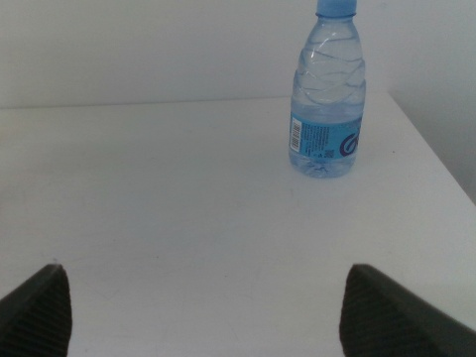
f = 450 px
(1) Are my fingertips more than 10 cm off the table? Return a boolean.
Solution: true
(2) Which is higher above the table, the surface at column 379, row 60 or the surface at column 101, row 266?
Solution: surface at column 379, row 60
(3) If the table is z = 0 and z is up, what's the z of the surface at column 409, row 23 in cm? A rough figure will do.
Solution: 9
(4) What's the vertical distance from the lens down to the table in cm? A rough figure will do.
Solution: 24
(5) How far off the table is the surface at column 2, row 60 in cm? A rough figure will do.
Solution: 7
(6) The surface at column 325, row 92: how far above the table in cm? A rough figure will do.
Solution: 9
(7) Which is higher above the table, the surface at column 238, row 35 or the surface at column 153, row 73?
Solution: surface at column 238, row 35
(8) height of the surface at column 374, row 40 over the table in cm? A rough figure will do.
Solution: 7
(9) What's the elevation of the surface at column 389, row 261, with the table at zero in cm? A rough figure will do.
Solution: 0
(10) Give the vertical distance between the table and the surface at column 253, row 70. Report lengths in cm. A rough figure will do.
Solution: 4
